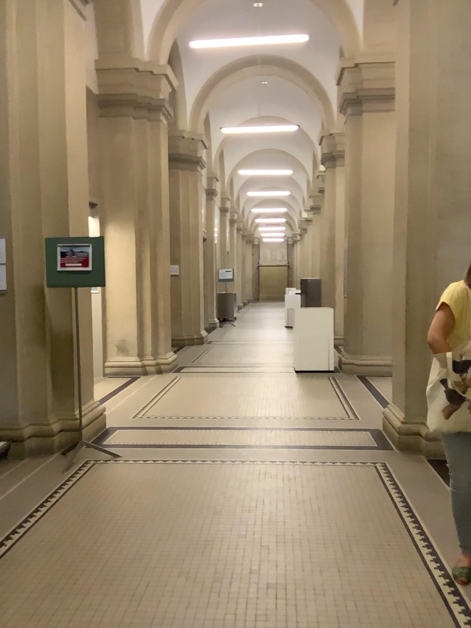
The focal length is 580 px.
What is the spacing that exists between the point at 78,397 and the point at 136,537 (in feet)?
5.75

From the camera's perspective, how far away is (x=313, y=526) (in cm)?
339

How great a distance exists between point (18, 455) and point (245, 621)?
2.92 m

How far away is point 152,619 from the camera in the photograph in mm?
2497

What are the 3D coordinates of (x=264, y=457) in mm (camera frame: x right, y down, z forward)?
(233, 1147, 4623)

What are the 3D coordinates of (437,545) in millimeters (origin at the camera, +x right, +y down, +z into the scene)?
(1099, 1261, 3149)

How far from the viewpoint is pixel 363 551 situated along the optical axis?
121 inches

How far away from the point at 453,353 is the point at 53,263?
3.24m

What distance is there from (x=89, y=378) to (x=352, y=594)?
2.96m

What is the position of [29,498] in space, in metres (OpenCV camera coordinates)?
(-1.38, 1.24, 3.90)

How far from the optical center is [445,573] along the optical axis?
9.34 ft

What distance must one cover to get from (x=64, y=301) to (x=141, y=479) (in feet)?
5.13

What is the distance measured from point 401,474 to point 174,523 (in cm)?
174

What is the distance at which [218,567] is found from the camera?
9.62 ft

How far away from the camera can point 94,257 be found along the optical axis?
4.67 m

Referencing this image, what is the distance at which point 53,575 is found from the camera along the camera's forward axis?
287 cm

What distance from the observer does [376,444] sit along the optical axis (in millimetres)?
4898

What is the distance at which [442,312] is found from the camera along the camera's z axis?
276 centimetres
